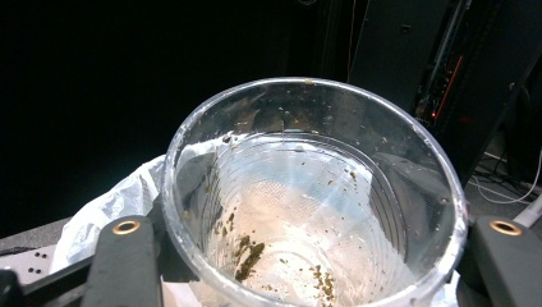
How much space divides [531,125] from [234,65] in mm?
1750

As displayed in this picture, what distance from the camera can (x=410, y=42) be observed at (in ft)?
4.376

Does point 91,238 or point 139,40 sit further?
point 139,40

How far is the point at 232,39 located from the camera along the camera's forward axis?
117.5cm

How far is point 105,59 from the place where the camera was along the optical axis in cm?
87.1

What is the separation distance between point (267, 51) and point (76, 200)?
1.010 metres

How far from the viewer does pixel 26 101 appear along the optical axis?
0.774m

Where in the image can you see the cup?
[313, 197]

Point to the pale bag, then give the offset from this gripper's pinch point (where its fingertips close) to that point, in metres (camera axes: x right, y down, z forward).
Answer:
(109, 211), offset (-0.120, 0.034, 0.079)

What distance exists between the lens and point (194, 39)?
105.6 centimetres

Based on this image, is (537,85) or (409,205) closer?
(409,205)

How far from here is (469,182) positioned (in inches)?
69.92

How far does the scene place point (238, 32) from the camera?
118.2 centimetres

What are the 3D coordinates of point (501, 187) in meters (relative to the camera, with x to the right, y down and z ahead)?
(1.461, 0.217, 1.742)

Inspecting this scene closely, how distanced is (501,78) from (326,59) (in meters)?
0.846

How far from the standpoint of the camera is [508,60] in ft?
4.288

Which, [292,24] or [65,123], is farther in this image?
[292,24]

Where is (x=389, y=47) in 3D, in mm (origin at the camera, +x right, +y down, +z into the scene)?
(588, -521, 1370)

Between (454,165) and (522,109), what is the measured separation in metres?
0.513
